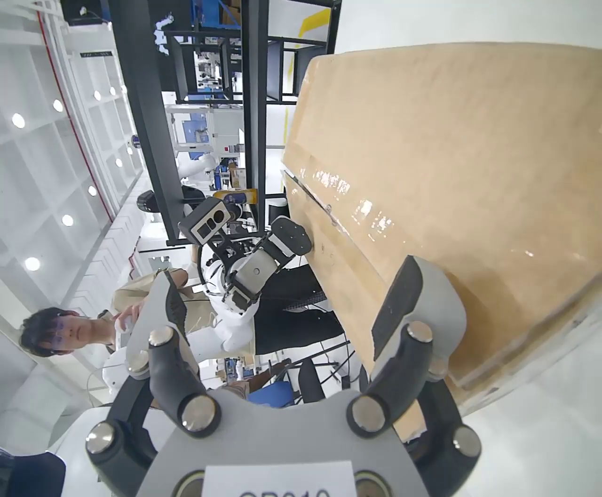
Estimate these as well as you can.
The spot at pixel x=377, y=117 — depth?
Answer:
about 14.1 cm
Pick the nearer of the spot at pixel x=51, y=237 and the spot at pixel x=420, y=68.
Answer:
the spot at pixel x=420, y=68
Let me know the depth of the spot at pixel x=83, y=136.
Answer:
about 427.9 cm
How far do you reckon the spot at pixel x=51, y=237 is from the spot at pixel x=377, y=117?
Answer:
about 626.1 cm
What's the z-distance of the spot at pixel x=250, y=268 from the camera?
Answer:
about 30.6 cm
